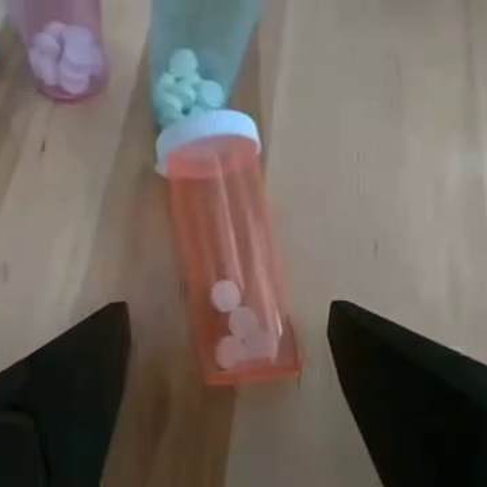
1. Current distance from fingertips to the pink-orange medicine bottle seen at (234, 271), in centimeters? Reply in plain English.
From the fingertips, the distance to the pink-orange medicine bottle seen at (234, 271) comes to 1.3 centimetres.
